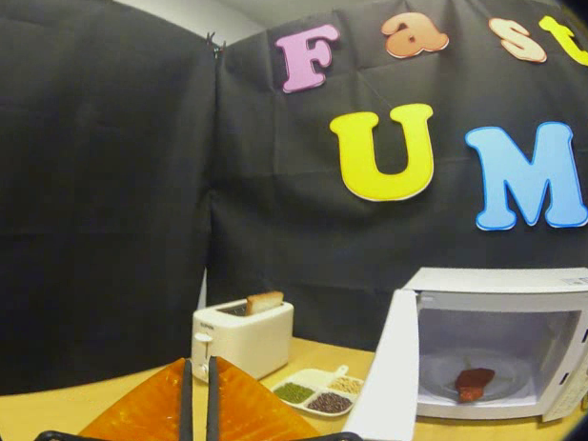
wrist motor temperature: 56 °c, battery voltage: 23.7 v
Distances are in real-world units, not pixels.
Question: What's the length of the vector from point [264, 204] to point [145, 132]? Say it as you would aloud.
Answer: Eighteen inches.

Question: does the camera sit more than 7.3 inches from the wooden table seen at [44, 416]
True or false?
Answer: True.

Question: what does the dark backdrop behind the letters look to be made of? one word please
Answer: fabric

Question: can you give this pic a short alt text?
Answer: robot gripper facing a toaster and open microwave

Question: Determine whether point [349, 137] is positioned at a distance of less than 57 inches from the camera. True or false?
Answer: True.

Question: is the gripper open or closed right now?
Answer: almost fully closed

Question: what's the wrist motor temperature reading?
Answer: the wrist motor is at 56 °c.

